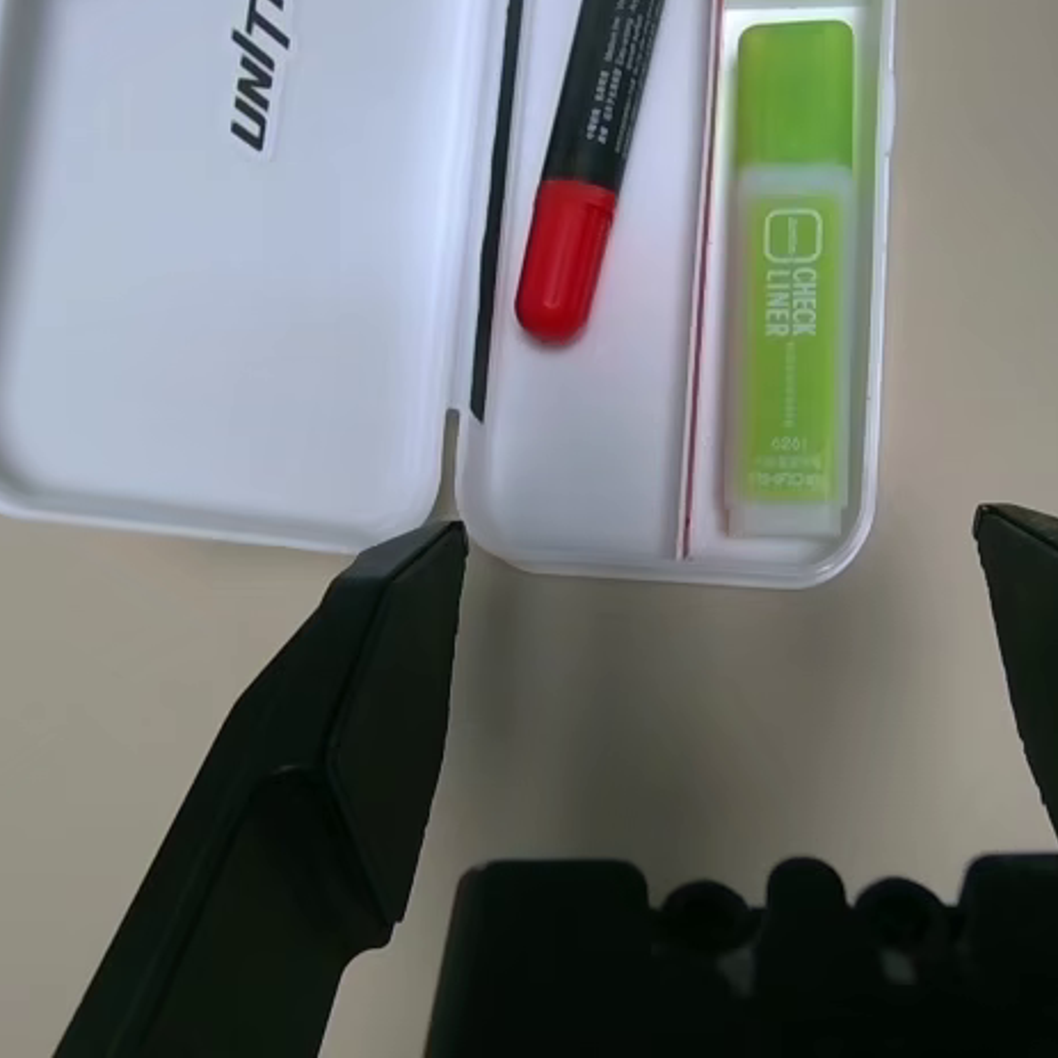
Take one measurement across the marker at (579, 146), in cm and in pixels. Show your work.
Physical size ≈ 1.7 cm
Opposite edges: (552, 140), (628, 157)
Size in pixels = sqrt((628 - 552)^2 + (157 - 140)^2) = 78 px
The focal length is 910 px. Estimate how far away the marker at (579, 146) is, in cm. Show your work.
Distance = focal length * physical size / size in pixels = 910 * 1.7 / 78 = 19.8 cm
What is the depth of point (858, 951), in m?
0.063
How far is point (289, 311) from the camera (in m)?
0.169
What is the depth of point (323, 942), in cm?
8.4
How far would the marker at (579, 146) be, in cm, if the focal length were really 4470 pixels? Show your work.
Distance = focal length * physical size / size in pixels = 4470 * 1.7 / 78 = 97.4 cm
